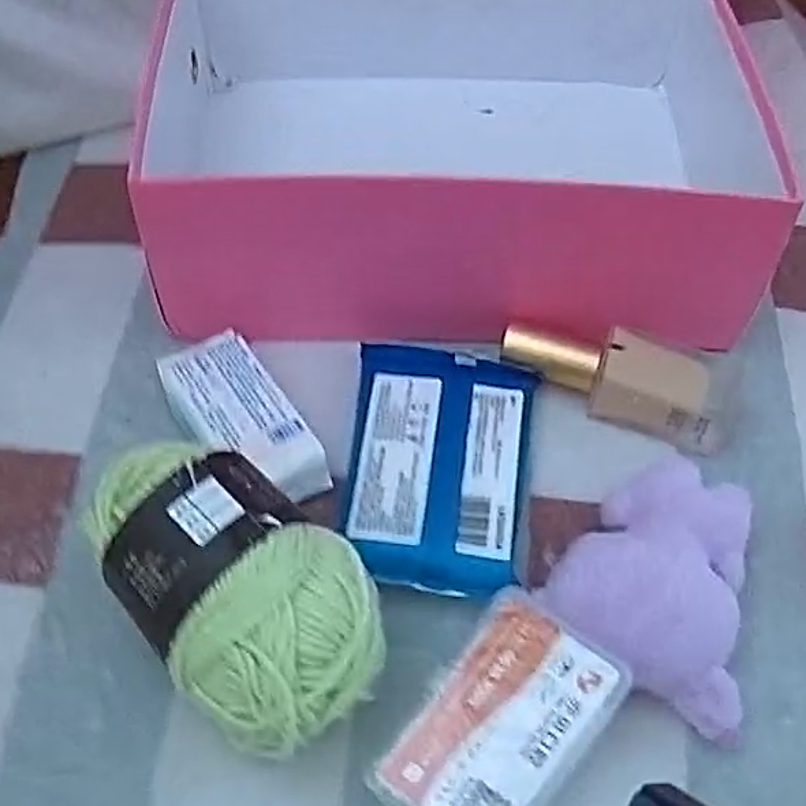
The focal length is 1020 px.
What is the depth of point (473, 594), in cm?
39.6
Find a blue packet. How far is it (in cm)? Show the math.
Location: (433, 499)
Edge pixels: (352, 459), (525, 482)
Size in pixels = √((525 - 352)² + (482 - 459)²) = 175 px
True size ≈ 7.3 cm
Distance from the camera = focal length · true size / size in pixels = 1020 · 7.3 / 175 = 42.5 cm
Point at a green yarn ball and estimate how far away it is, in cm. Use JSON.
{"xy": [282, 646], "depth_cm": 33.0}
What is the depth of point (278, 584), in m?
0.335
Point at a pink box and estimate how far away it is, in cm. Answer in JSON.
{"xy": [411, 135], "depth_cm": 54.1}
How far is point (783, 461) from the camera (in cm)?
43.9
